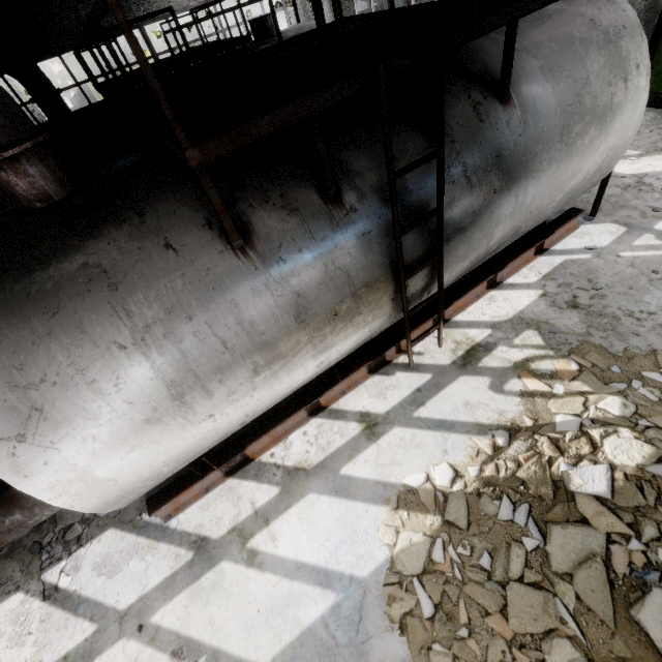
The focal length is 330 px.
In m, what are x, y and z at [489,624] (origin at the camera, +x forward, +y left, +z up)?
(3.13, -1.50, -2.77)

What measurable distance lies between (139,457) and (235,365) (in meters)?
1.31

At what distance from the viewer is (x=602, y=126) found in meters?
4.56

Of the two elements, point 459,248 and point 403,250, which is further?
point 459,248

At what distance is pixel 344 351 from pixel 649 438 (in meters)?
3.28

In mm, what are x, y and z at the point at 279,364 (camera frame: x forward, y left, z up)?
(3637, 563, -369)

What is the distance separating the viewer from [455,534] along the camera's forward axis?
3.61 m

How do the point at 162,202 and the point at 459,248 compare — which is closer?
the point at 162,202

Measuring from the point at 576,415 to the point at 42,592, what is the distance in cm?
721

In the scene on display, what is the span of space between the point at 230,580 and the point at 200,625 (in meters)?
0.49

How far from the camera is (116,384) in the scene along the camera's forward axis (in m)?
2.87

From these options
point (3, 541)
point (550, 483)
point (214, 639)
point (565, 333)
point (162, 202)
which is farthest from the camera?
point (565, 333)

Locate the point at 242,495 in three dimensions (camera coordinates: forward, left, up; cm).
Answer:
(462, 123, -230)

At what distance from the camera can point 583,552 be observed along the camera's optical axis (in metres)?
2.98

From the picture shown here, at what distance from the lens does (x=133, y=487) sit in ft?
11.7

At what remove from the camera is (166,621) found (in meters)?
3.85

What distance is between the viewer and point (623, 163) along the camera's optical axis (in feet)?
25.2

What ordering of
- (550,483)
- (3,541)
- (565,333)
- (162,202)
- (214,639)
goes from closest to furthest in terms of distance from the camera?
(162,202) → (550,483) → (214,639) → (3,541) → (565,333)

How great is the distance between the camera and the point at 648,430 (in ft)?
11.3

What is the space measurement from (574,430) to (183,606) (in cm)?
498

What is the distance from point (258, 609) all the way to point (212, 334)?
10.4 ft

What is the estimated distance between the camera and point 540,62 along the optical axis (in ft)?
13.2

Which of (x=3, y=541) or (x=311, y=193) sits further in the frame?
(x=3, y=541)
